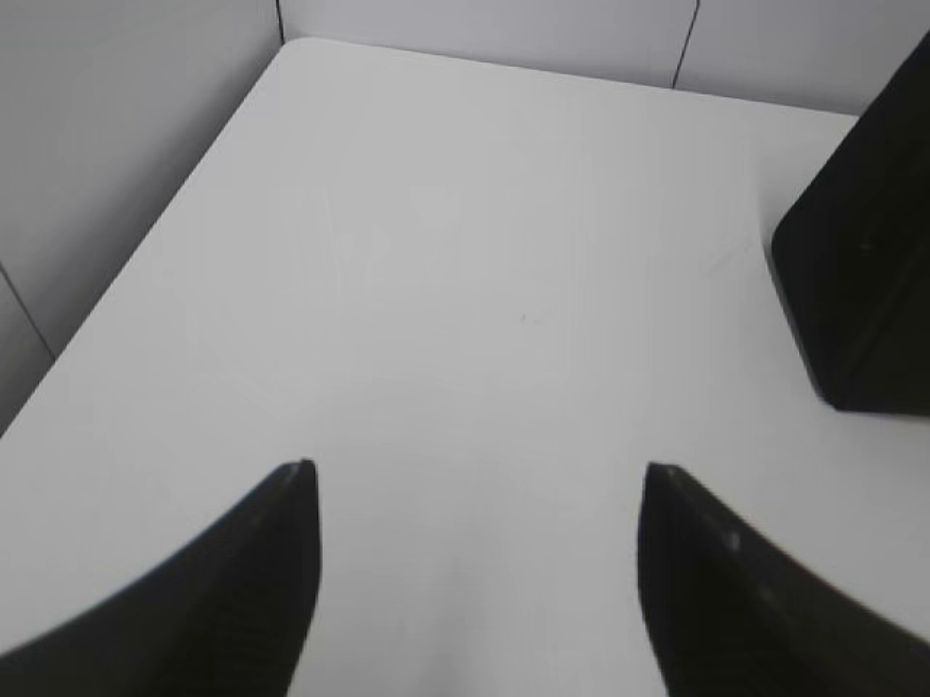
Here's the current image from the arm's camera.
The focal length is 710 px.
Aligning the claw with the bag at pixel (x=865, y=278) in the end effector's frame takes 228 mm right and 52 mm down.
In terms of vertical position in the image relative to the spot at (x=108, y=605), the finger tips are further up.
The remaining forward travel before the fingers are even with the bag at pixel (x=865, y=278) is 301 mm.
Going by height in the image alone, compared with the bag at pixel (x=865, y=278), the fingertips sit lower.
